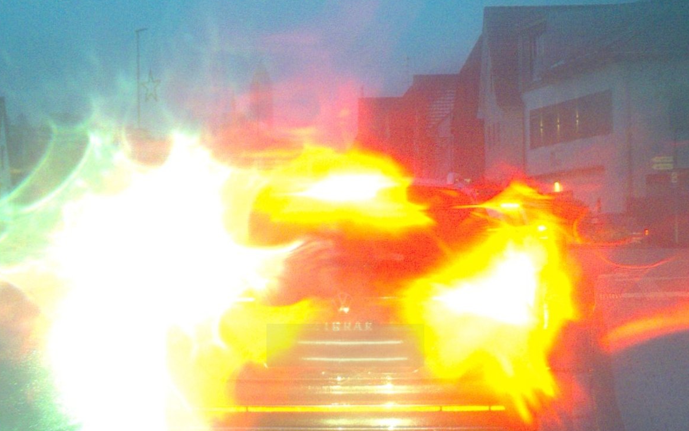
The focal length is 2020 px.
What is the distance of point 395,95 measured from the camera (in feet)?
29.6

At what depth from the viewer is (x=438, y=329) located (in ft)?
29.7

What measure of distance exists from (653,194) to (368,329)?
231 feet

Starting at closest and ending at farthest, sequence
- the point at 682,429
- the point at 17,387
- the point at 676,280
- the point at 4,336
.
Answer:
the point at 682,429 < the point at 17,387 < the point at 4,336 < the point at 676,280

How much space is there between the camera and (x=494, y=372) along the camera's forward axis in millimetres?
9009

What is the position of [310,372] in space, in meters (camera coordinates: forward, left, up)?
(9.07, 0.15, -0.70)

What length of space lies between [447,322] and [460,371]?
227 mm

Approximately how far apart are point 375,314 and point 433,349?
304mm

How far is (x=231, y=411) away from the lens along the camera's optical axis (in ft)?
29.7

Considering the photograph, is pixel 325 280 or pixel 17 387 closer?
pixel 325 280

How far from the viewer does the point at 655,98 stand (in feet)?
258

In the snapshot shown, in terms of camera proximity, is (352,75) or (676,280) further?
(676,280)

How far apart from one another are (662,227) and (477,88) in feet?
202

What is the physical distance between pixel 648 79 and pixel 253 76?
70729 mm

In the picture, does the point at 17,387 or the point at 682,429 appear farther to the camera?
the point at 17,387

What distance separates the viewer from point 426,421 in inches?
352

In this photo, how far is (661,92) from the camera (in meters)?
78.7

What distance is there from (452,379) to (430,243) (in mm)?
610

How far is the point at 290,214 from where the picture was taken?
9.22 m

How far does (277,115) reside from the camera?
9065 mm

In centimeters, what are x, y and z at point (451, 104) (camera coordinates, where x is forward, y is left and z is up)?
(920, -48, 50)

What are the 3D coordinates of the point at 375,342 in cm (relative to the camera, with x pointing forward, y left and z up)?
(907, -14, -57)

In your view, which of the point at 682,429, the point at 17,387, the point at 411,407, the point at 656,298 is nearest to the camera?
the point at 411,407
